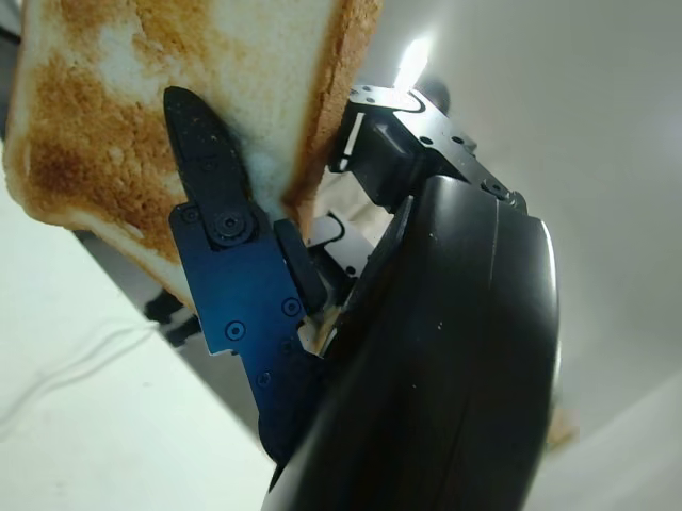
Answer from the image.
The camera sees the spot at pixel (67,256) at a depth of forty-nine centimetres.
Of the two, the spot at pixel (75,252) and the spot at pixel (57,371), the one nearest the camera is the spot at pixel (57,371).
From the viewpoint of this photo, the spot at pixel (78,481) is thirty-one centimetres away.
